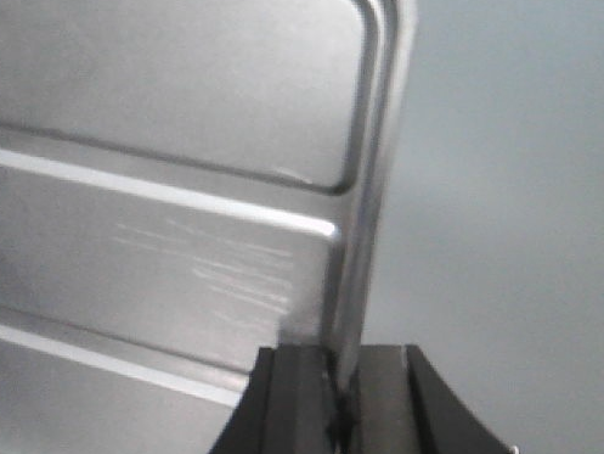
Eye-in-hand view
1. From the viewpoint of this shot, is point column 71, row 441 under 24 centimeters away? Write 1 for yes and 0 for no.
1
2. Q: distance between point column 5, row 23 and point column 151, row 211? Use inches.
Just about 1.7 inches.
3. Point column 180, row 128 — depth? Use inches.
Looks like 4.5 inches.
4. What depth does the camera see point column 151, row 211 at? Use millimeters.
I'd say 121 millimeters.
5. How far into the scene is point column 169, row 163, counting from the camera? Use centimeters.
About 11.7 centimeters.
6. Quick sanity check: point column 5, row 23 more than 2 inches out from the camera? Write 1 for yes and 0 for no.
1
